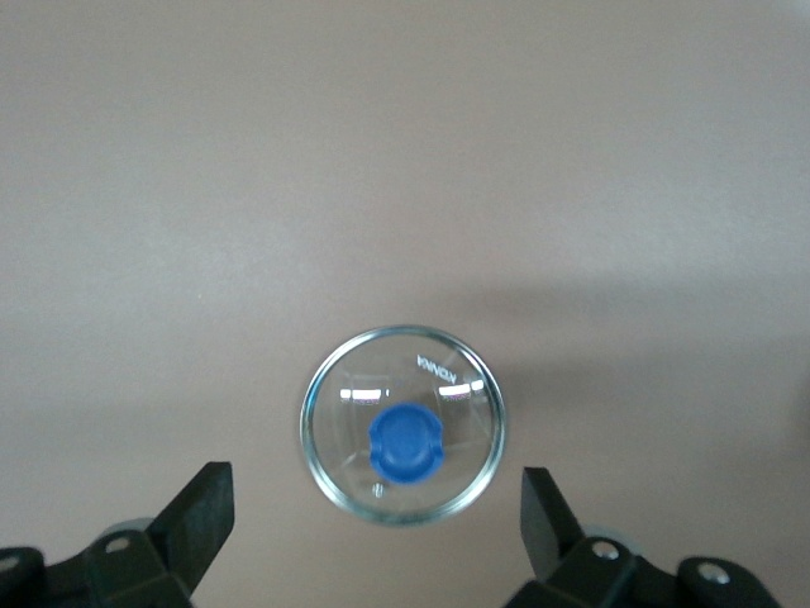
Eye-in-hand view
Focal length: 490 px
Along where the gripper points, the separation between its tips and the lid at pixel (403, 424) is 195 millimetres.
To be in line with the lid at pixel (403, 424), the fingertips should slide 6 millimetres right.
